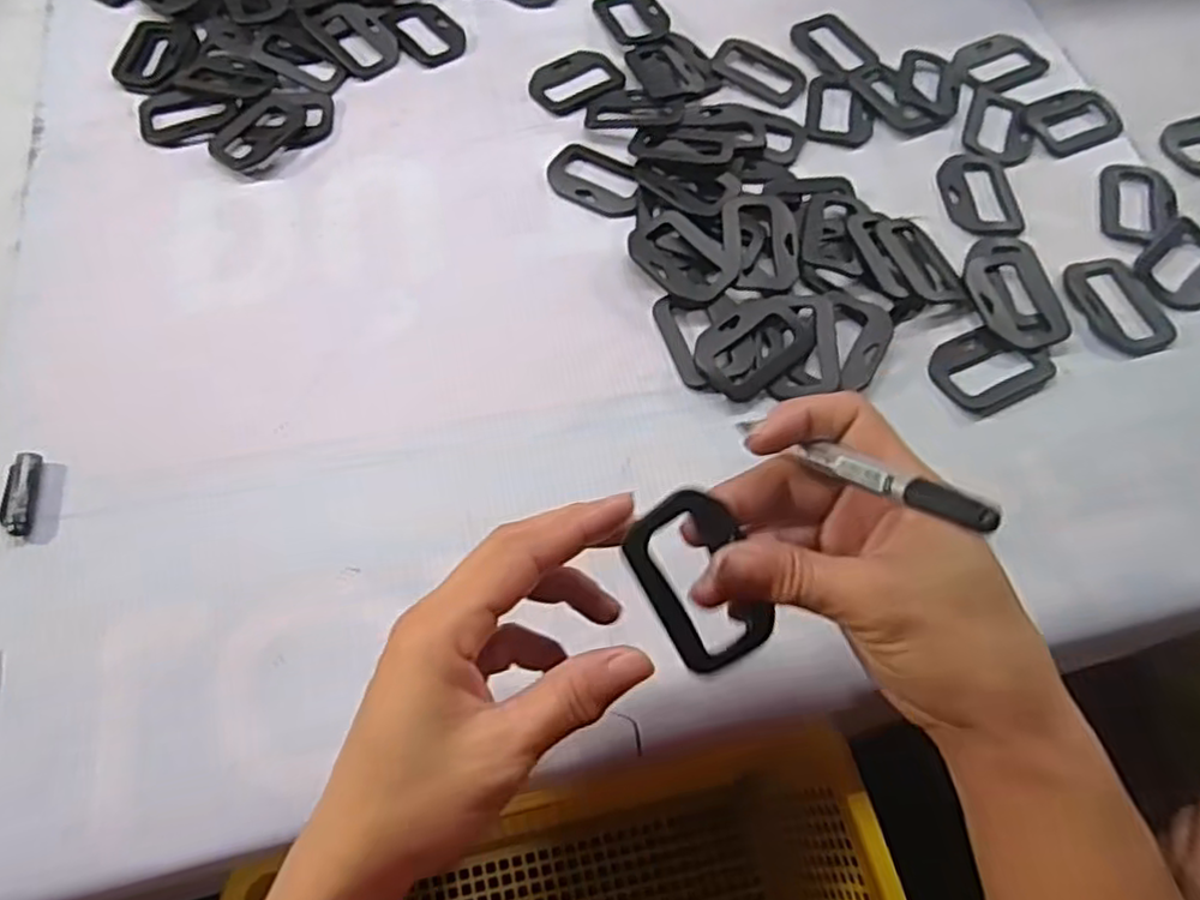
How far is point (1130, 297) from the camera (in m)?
0.44
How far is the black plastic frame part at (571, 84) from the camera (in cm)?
52.6
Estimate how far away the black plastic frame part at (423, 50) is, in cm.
54.4
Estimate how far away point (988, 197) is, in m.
0.48
